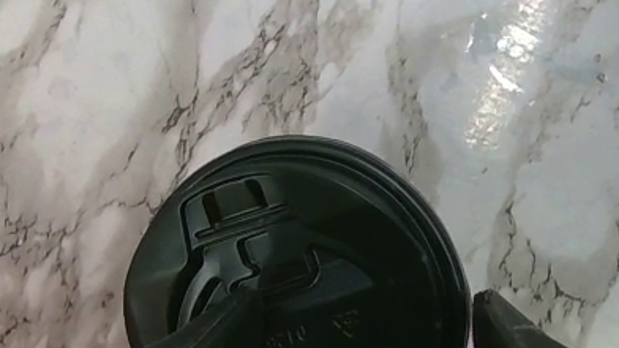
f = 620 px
Tell me the distance from the viewpoint to the black lid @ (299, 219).
=> 14.7 cm
Side offset from my fingertips to the black lid?
=> left 1.6 cm
